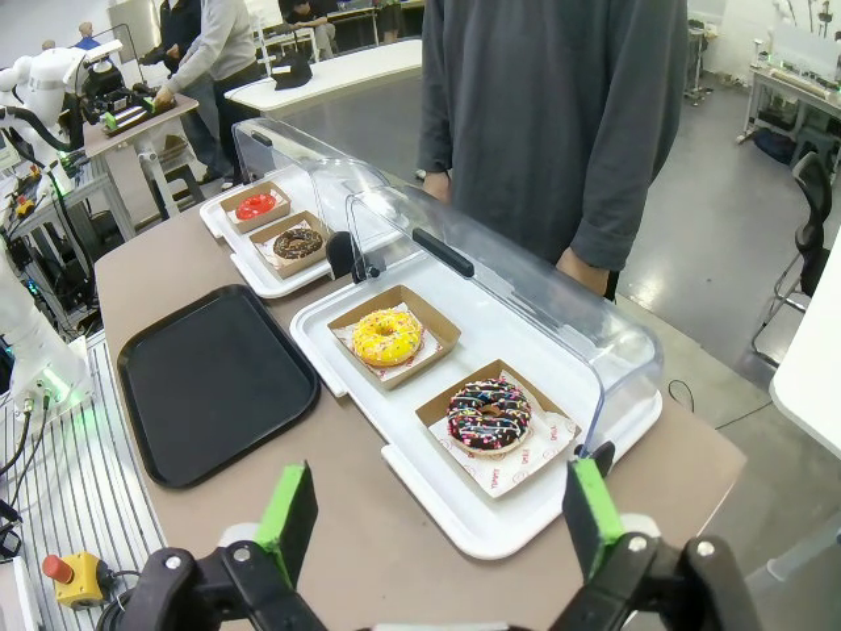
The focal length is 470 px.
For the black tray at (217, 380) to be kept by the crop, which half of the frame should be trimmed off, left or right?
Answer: right
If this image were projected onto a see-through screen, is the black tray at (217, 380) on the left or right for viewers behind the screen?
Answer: right
